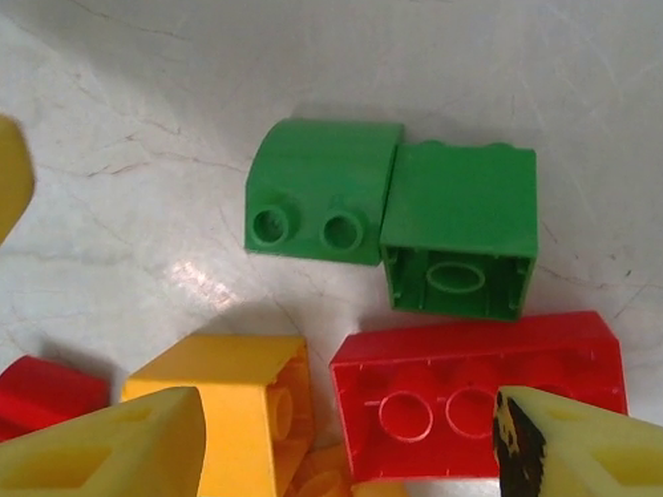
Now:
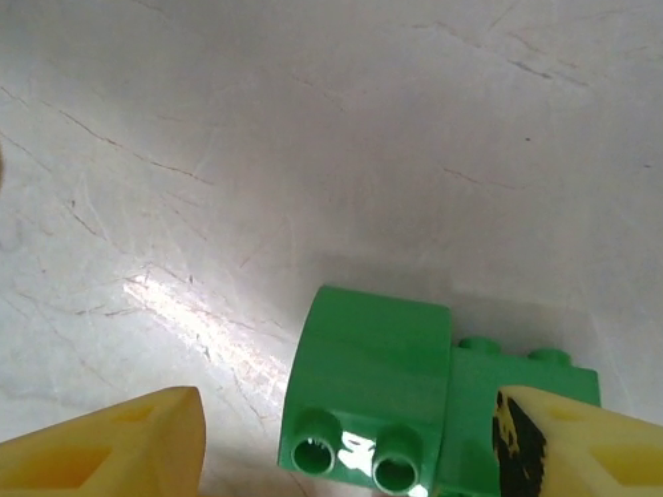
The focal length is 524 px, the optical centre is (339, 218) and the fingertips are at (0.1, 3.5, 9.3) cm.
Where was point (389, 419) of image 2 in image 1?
[336, 189]
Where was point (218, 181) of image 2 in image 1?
[195, 36]
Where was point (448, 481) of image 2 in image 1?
[390, 238]
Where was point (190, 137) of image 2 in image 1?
[169, 1]
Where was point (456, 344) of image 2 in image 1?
[405, 143]
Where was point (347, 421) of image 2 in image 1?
[299, 197]
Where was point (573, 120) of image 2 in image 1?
out of view
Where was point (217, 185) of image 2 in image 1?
[194, 40]
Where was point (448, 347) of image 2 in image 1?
[395, 140]
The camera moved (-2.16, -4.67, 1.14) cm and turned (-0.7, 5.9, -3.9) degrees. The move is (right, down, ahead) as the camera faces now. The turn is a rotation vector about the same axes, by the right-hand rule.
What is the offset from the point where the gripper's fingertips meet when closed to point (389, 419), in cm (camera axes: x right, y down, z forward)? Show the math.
Same point in image 1: (336, 189)
Lens distortion: small
With the camera's turn undone = (336, 189) rotated by (0.7, -5.9, 3.9) degrees = (284, 180)
Shift in y = 180 - 419 = -239 px
Pixels from centre = 180 - 218 = -38 px
Depth = (focal length × move down - pixels from centre × move ahead) / shift = (524 × (-4.67) - (-38) × 1.14) / (-239) = (-2447.08 - (-43.32)) / (-239) = -2403.76 / (-239) = 10.1 cm
Right of the camera = (x - centre x) × depth / focal length = (389 - 339) × 10.1 / 524 = 1.0 cm
Down from the camera = (y - centre y) × depth / focal length = (419 - 218) × 10.1 / 524 = 3.9 cm
From the fingertips = (right, down, depth) - fingertips = (1.0, 3.9, 10.1) - (0.1, 3.5, 9.3) = (0.9, 0.4, 0.8) cm
If I closed now, would that point be between the fingertips? maybe
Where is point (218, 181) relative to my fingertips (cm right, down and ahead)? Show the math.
Same point in image 1: (195, 36)
Lens distortion: small
With the camera's turn undone = (195, 36) rotated by (0.7, -5.9, 3.9) degrees = (148, 11)
Shift in y = 11 - 181 = -170 px
Pixels from centre = 11 - 218 = -207 px
Depth = (focal length × move down - pixels from centre × move ahead) / shift = (524 × (-4.67) - (-207) × 1.14) / (-170) = (-2447.08 - (-235.98)) / (-170) = -2211.1 / (-170) = 13.0 cm
Right of the camera = (x - centre x) × depth / focal length = (218 - 339) × 13.0 / 524 = -3.0 cm
Down from the camera = (y - centre y) × depth / focal length = (181 - 218) × 13.0 / 524 = -0.9 cm
From the fingertips = (right, down, depth) - fingertips = (-3.0, -0.9, 13.0) - (0.1, 3.5, 9.3) = (-3.1, -4.4, 3.7) cm
If I closed now, would that point be between the fingertips? no
